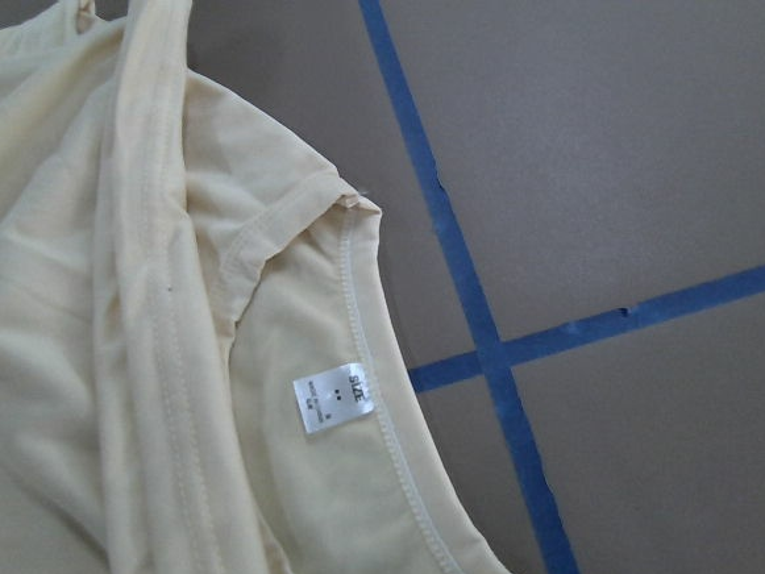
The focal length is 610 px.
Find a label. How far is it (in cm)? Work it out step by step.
Pixel: (335, 398)
Opposite edges: (299, 407), (367, 387)
Span in pixels = √((367 - 299)² + (407 - 387)²) = 71 px
Real span ≈ 2.6 cm
Depth = focal length · real span / span in pixels = 610 · 2.6 / 71 = 22.3 cm
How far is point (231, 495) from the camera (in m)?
0.201
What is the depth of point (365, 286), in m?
0.237
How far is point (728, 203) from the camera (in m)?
0.240
